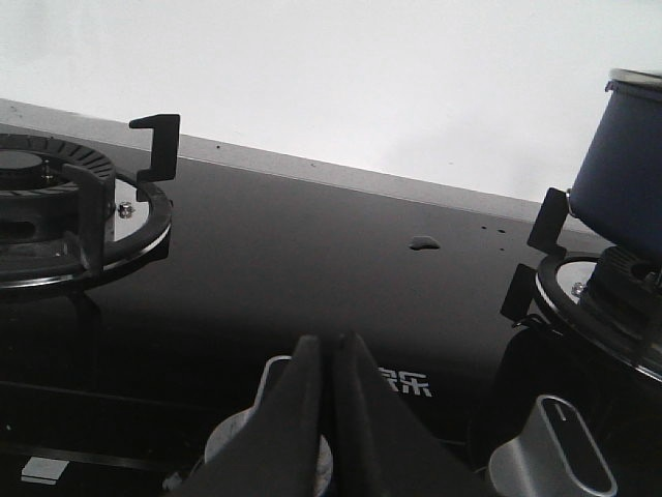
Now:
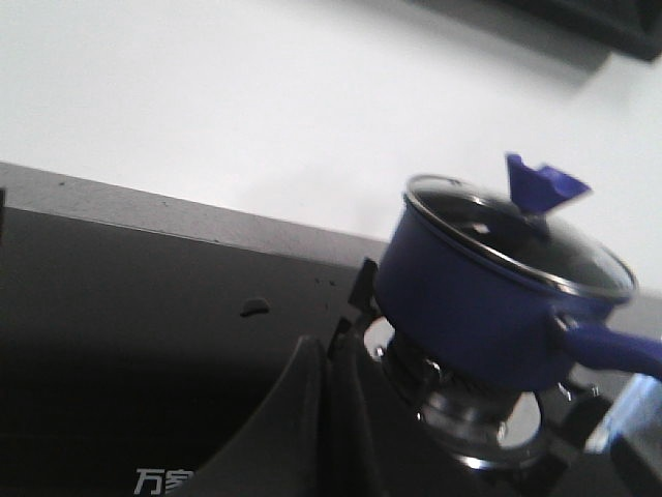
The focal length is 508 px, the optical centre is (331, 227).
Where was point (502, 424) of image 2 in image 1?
out of view
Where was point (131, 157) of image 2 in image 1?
[280, 120]
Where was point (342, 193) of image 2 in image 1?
[494, 150]
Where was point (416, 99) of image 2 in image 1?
[578, 36]
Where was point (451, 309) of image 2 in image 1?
out of view
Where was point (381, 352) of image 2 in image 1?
[580, 289]
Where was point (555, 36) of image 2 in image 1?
out of view
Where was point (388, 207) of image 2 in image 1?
[547, 165]
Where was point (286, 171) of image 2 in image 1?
[433, 127]
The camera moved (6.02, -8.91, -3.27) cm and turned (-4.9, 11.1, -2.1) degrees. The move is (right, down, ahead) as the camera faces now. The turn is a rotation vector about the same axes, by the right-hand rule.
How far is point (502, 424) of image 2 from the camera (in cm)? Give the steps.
Same point in image 1: out of view, so can't triangulate
Estimated depth ≈ 36.6 cm
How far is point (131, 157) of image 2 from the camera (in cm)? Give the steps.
Same point in image 1: (280, 120)
Lens distortion: small
Without the rotation = (280, 120) rotated by (4.9, -11.1, 2.1) degrees = (180, 65)
Parallax in y = 65 - 157 = -92 px
Pixels from centre = 65 - 227 = -162 px
Depth = (focal length × move down - pixels from centre × move ahead) / parallax = (508 × (-8.91) - (-162) × (-3.27)) / (-92) = (-4526.28 - 529.74) / (-92) = -5056.02 / (-92) = 55.0 cm
